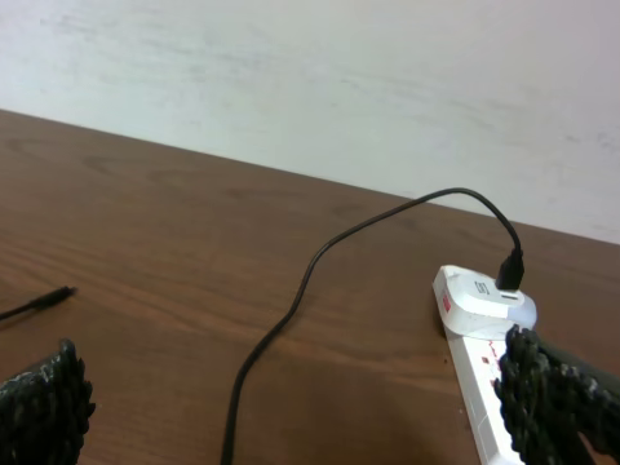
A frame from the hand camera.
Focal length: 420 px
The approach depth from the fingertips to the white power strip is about 7.2 inches.
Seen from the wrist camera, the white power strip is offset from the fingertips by 5.8 inches to the right.
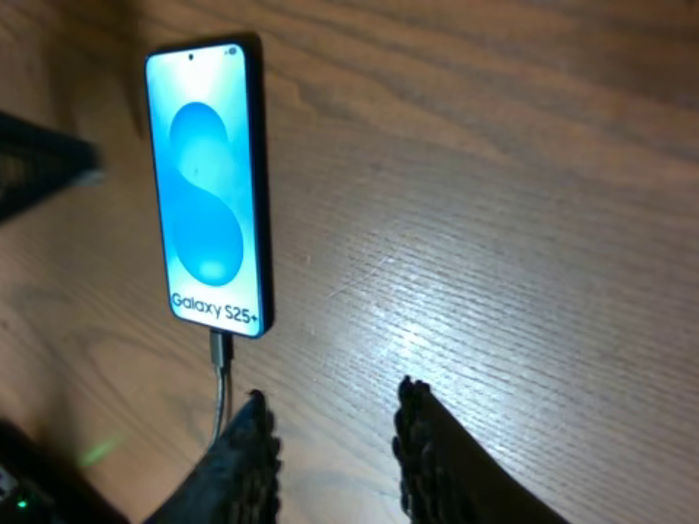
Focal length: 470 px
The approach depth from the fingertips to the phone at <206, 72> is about 7.2 inches.
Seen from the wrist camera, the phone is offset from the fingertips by 2.3 inches to the left.
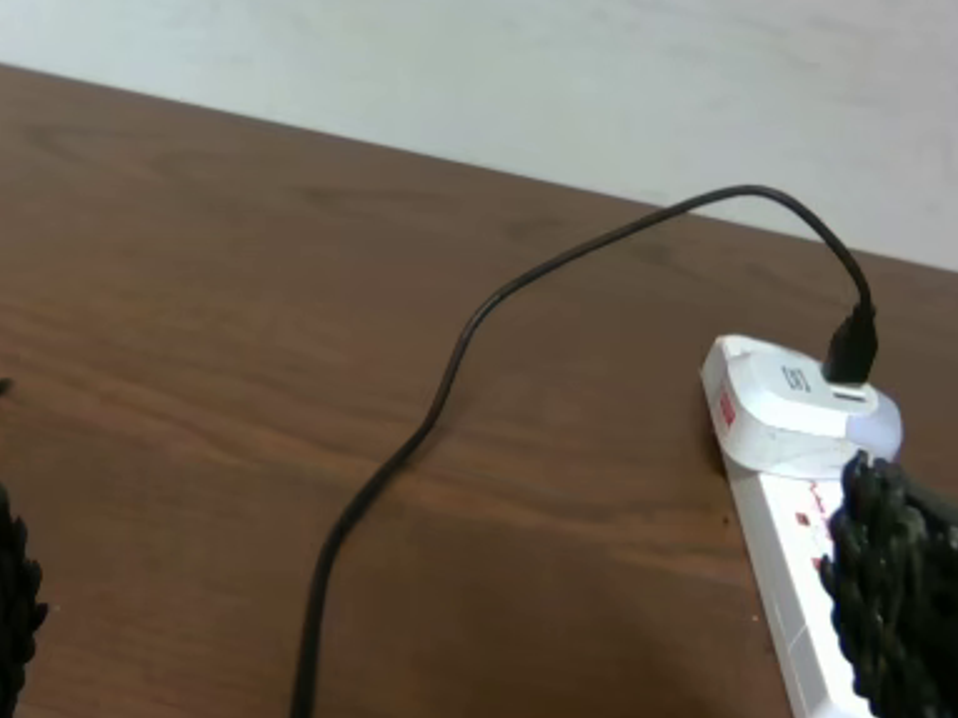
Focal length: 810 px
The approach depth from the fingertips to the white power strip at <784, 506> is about 7.2 inches.
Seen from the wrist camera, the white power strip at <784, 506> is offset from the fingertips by 5.8 inches to the right.
